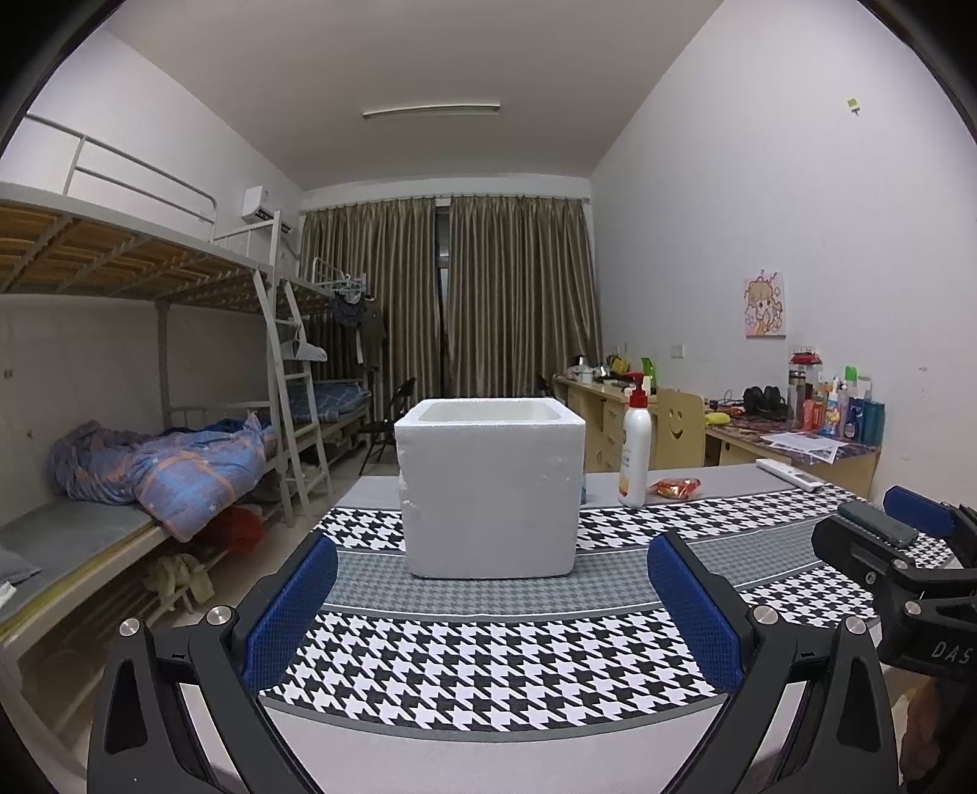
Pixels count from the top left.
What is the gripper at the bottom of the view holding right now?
Nothing, its jaws are empty.
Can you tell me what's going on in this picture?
A gripper faces a white foam box on a patterned tablecloth in a dorm-style room with bunk beds, desks and curtains.
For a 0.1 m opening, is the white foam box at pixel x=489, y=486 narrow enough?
no
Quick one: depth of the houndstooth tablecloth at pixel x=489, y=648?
0.260 m
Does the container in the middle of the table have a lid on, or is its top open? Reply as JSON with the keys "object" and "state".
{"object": "container", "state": "open"}
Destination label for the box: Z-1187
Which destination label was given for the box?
The box's destination label is Z-1187.
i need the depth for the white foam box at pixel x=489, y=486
0.339 m
